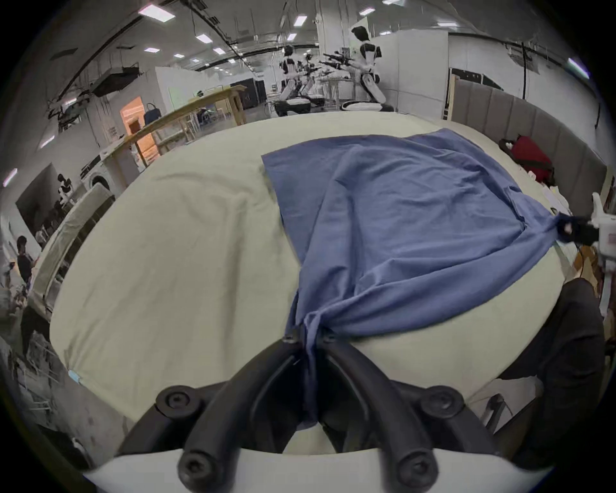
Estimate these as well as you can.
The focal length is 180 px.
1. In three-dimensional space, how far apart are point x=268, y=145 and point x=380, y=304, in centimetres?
As the crow flies, point x=268, y=145 to point x=380, y=304 is 49.9 centimetres.
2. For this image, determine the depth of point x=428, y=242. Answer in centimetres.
Point x=428, y=242 sits 16.3 centimetres from the camera.
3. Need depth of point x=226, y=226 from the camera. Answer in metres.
Point x=226, y=226 appears at a camera distance of 0.236 metres.
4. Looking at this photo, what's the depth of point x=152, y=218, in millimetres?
Point x=152, y=218 appears at a camera distance of 295 millimetres.
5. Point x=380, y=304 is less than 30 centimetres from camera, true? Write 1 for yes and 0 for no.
1
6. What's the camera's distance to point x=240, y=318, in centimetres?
Seen from the camera, point x=240, y=318 lies at a depth of 15.2 centimetres.
